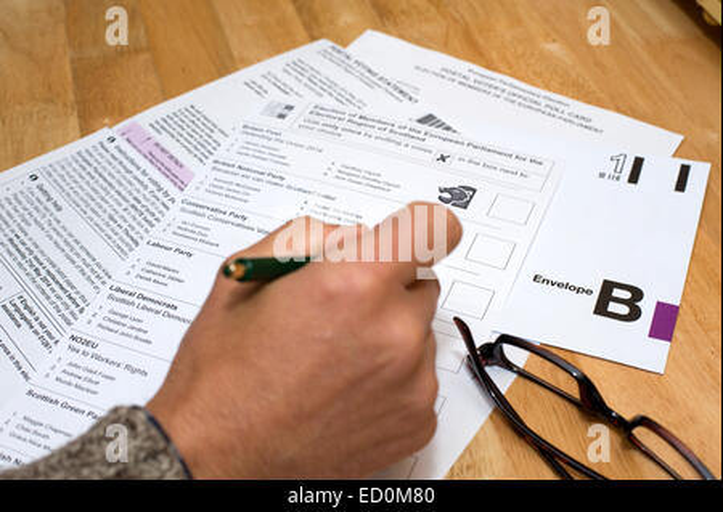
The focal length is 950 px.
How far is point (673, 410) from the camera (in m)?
0.440
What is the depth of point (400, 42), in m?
0.683
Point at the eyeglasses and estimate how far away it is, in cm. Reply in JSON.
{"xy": [577, 398], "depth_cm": 45.2}
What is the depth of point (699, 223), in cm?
51.0
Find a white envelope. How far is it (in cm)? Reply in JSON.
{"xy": [611, 260], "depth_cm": 50.0}
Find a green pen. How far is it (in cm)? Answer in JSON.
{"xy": [262, 268], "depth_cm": 40.6}
